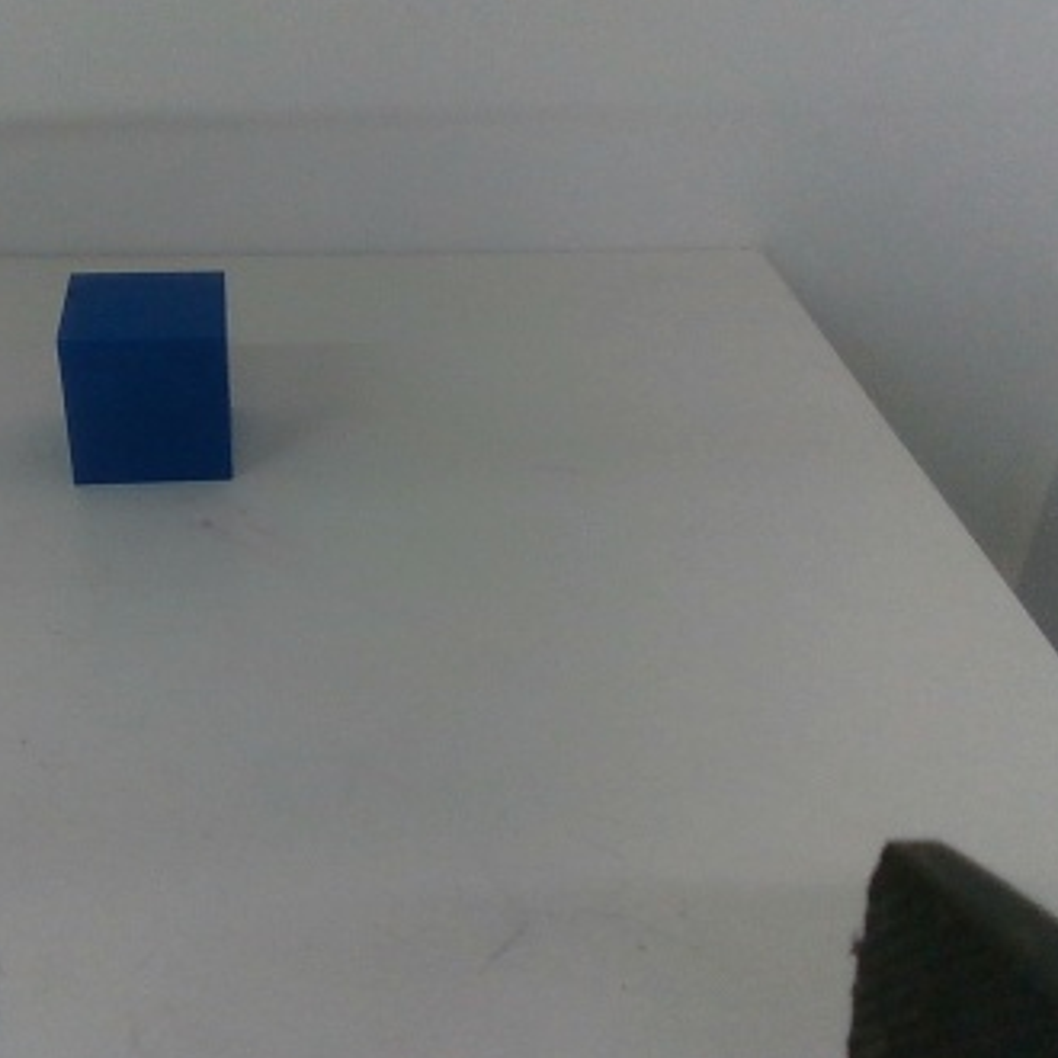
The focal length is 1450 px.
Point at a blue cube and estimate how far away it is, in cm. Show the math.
Location: (152, 376)
Edges: (141, 274), (149, 483)
Size in the image = sqrt((149 - 141)**2 + (483 - 274)**2) = 209 px
Actual size ~ 6.8 cm
Distance = focal length * actual size / size in the image = 1450 * 6.8 / 209 = 47.2 cm
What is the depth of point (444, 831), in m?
0.336
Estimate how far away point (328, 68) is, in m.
0.610
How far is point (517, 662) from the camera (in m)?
0.392
